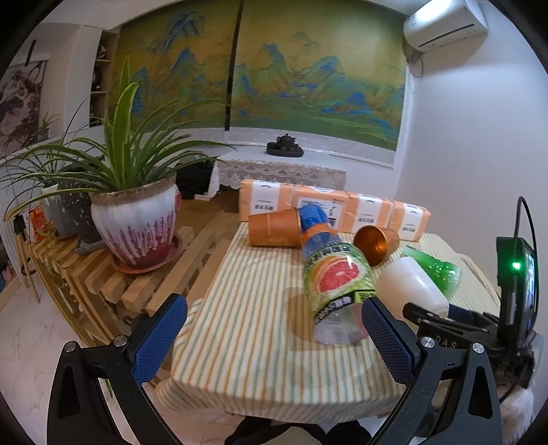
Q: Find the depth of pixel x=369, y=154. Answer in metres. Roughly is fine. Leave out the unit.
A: 1.6
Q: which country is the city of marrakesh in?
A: morocco
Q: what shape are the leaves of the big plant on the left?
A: they're long, narrow and pointed, like arching straps.
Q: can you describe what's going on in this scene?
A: a table with a striped cloth holds some bottles, cups and orange and white boxes, with a dark gripper's jaws at the front. a big leafy potted plant sits on a wooden bench to the left. behind it all there's a window area with green and blue mountain scenery, and a white air conditioner up on the wall.
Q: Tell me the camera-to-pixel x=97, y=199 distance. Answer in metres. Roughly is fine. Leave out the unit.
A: 0.2
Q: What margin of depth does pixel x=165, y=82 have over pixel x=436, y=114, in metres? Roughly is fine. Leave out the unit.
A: 0.4
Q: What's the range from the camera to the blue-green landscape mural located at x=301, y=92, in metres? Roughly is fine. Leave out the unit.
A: 1.4
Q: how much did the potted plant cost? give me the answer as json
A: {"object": "potted plant", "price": null, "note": "can't tell the price from the photo"}
